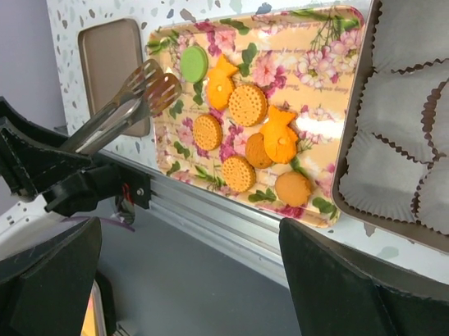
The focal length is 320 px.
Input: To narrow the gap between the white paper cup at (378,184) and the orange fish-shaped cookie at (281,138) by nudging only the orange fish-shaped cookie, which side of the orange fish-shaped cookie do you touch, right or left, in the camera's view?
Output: left
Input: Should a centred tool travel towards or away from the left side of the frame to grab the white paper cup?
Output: away from
